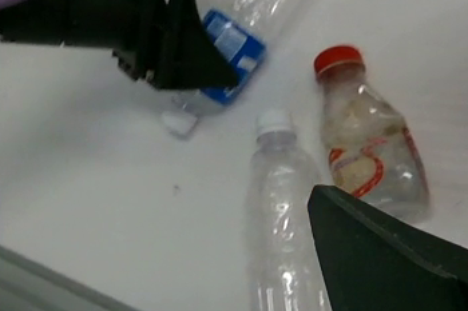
Input: Looking from the camera, should the label 'the held bottle at <238, 46> is on the right of the red-capped bottle at <368, 148>' be rejected?
Output: Yes
Input: Mirror the photo across its vertical centre line. From the held bottle at <238, 46>, which way is the red-capped bottle at <368, 148> now, right or left?
Output: Left
